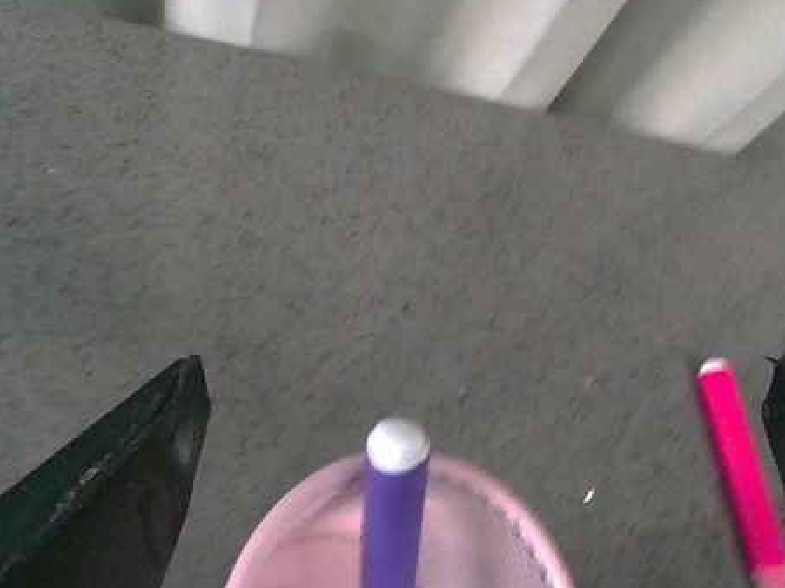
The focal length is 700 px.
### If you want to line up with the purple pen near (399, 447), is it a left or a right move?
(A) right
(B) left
(B) left

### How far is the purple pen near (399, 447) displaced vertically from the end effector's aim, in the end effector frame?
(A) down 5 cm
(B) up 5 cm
(A) down 5 cm

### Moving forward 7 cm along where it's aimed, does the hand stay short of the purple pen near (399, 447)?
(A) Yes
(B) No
(B) No

